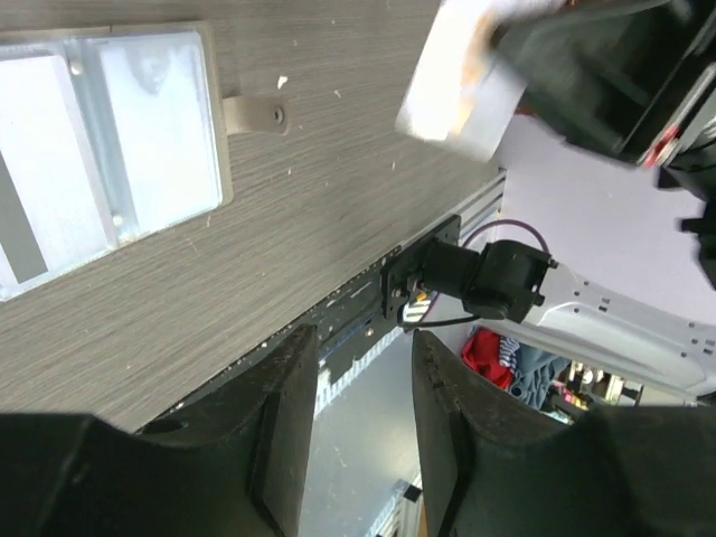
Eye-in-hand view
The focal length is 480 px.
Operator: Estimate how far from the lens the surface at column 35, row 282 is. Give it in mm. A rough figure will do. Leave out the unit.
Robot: 213
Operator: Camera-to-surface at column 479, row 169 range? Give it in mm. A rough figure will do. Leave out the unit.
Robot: 708
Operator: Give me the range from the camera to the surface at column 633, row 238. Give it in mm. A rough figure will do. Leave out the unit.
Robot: 748
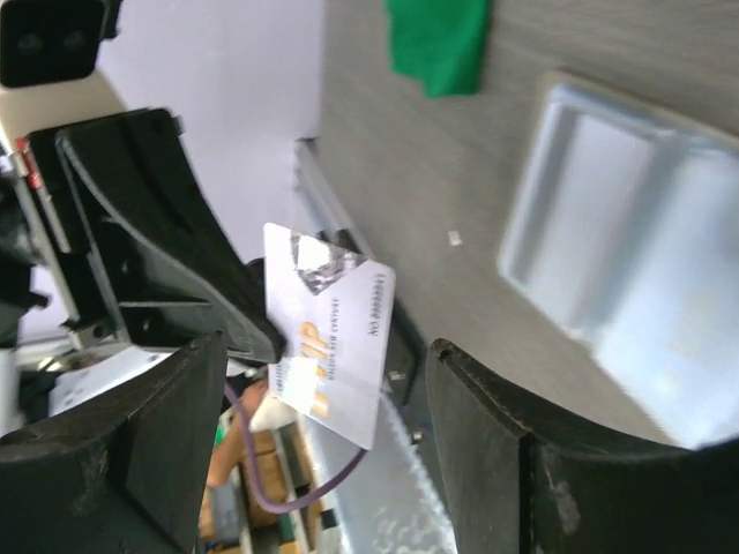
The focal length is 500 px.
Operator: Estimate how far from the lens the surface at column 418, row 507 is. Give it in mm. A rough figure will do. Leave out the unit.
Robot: 459
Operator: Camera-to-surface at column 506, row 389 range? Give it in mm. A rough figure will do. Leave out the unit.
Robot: 99
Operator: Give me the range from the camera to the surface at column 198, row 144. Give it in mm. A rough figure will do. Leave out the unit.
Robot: 652
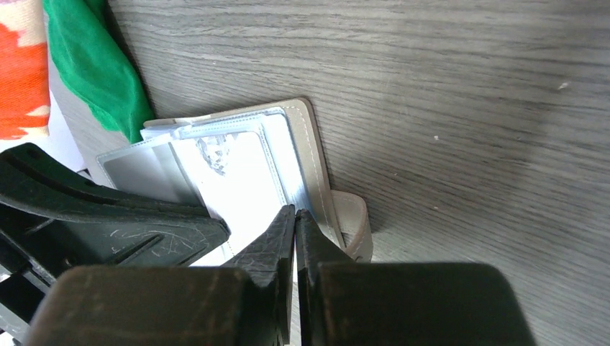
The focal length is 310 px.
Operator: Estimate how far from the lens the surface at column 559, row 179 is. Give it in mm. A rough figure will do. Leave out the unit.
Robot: 79
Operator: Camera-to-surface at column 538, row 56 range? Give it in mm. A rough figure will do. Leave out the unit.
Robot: 72
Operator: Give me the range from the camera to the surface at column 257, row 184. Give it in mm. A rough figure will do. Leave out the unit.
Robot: 155
